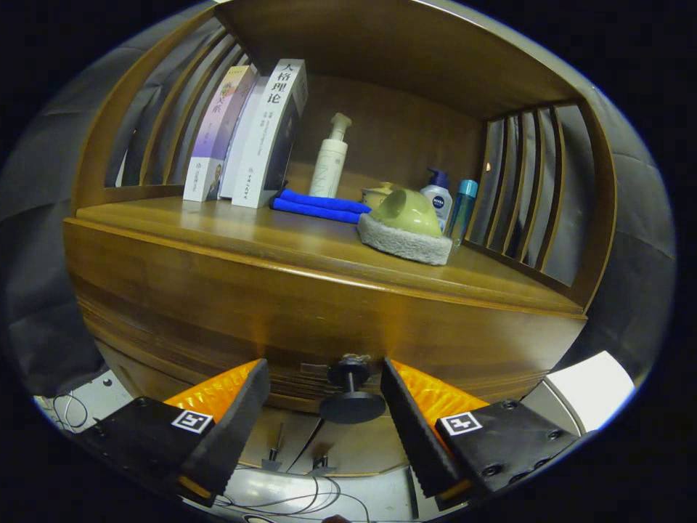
depth margin point 316,227 over point 162,213: 75 millimeters
depth margin point 462,248 over point 242,128: 134 millimeters
sensor-to-point 242,142 distance: 244 millimeters
spatial distance point 242,142 to point 184,139: 92 millimeters
point 280,139 depth value: 273 millimeters
camera depth of point 184,139: 226 millimeters
estimated 3D distance, point 280,139 to point 316,227: 176 millimeters
